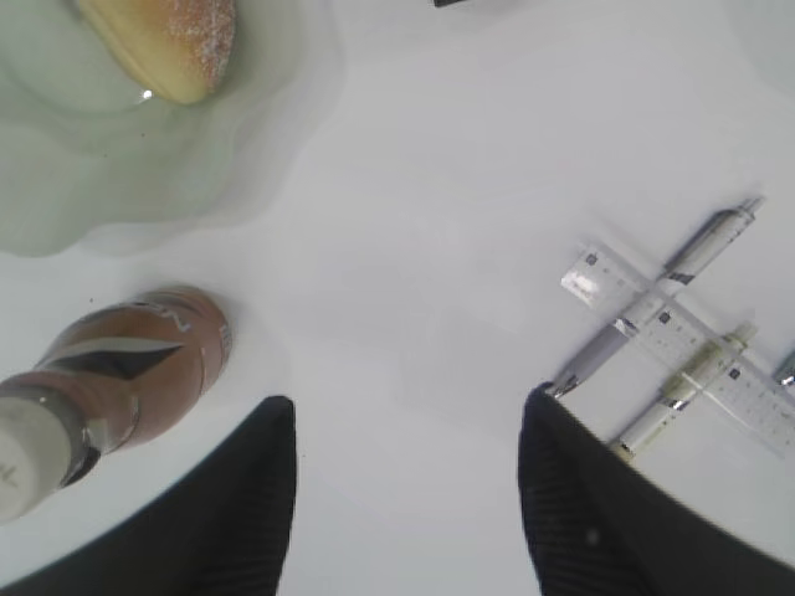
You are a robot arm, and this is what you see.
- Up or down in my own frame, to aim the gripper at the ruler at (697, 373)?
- Down
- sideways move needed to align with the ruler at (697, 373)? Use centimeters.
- Right: 15.5 centimeters
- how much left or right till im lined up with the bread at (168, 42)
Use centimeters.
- Left: 9.4 centimeters
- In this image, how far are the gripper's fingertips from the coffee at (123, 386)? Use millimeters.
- Approximately 131 millimeters
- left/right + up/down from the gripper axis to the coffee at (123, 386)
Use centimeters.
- Left: 9.7 centimeters and down: 3.7 centimeters
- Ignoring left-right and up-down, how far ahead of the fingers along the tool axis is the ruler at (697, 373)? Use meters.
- Approximately 0.186 meters
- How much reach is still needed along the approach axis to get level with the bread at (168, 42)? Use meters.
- Approximately 0.157 meters
